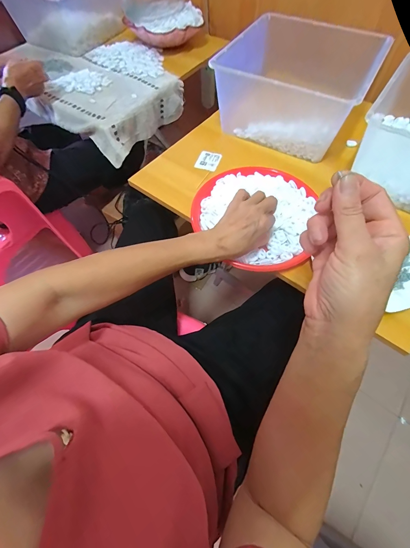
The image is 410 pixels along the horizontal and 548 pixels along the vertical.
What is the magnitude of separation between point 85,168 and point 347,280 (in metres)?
0.769

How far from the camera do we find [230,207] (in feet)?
1.302

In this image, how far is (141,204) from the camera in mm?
793

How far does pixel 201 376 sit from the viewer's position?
0.364 metres

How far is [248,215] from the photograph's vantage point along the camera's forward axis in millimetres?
380

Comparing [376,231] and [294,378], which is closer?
[376,231]

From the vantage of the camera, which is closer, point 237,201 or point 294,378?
point 294,378

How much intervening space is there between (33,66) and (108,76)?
0.635ft

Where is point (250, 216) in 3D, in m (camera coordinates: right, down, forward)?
(0.066, -0.085, 0.379)

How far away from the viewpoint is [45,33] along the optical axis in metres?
0.768

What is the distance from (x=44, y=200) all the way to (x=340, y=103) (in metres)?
0.731

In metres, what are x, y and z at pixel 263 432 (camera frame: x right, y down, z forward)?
(0.062, 0.167, 0.273)

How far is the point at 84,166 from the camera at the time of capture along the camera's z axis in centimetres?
73.2

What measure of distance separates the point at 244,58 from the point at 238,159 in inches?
8.01

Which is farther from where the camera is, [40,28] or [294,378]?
[40,28]

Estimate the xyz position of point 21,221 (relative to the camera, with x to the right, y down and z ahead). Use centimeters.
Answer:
(-49.3, -14.1, 69.4)

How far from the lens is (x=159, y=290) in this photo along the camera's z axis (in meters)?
0.569

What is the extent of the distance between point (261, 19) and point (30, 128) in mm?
780

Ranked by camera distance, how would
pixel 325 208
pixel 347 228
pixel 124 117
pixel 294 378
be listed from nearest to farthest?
pixel 347 228 → pixel 325 208 → pixel 294 378 → pixel 124 117

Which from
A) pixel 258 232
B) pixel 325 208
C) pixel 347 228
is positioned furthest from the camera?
pixel 258 232

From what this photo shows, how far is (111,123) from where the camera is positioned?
25.34 inches

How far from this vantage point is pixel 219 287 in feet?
3.160

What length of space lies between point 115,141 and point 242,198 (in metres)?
0.425
